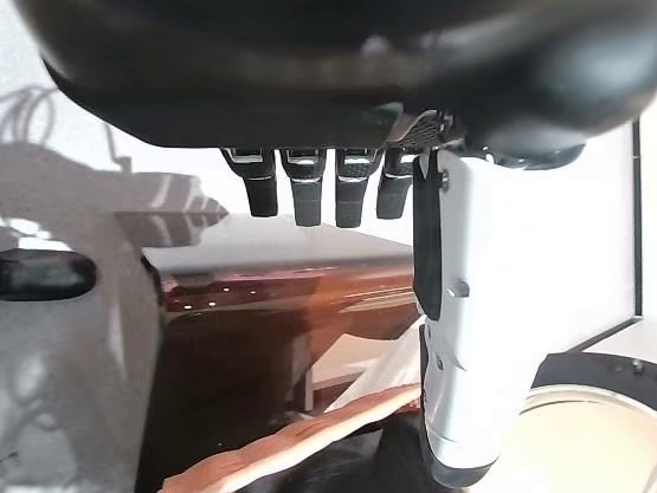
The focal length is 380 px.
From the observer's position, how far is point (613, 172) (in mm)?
1264

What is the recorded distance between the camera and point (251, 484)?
219 mm

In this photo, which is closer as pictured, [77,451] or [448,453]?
[448,453]

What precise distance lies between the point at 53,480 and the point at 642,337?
4.938ft

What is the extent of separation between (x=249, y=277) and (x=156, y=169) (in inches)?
13.38

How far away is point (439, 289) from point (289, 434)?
8.14 inches

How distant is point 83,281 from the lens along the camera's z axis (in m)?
0.48

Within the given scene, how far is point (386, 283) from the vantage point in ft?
1.07

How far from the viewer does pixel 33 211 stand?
0.46 metres

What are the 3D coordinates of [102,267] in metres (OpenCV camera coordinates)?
(-0.296, 0.028, 0.500)

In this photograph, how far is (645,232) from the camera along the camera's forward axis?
131.9 cm

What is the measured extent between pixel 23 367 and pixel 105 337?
92mm

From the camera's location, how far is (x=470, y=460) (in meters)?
0.09

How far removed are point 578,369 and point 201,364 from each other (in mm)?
464

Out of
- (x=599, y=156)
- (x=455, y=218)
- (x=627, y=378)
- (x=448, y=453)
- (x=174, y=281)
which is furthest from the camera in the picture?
(x=599, y=156)

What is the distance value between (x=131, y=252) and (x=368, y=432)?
1.343ft

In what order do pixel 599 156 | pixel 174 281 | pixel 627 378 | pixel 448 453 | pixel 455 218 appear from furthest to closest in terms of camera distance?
pixel 599 156
pixel 627 378
pixel 174 281
pixel 448 453
pixel 455 218

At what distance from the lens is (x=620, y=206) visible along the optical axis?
1292 millimetres

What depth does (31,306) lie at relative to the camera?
46.9 centimetres

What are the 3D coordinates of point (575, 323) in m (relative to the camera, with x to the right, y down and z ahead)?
(0.752, 0.235, 1.148)

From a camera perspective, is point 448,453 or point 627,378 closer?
point 448,453

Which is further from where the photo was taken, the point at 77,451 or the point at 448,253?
the point at 77,451

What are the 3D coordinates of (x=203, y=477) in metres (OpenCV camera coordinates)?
(-0.069, 0.126, 0.207)
